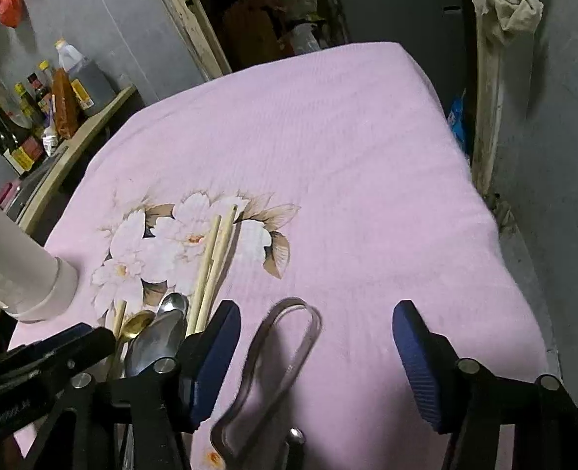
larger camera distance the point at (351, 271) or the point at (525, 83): The point at (525, 83)
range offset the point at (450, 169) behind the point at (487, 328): 2.5 inches
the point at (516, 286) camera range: 4.6 inches
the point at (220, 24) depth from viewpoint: 25.7 inches
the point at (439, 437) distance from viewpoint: 3.5 inches
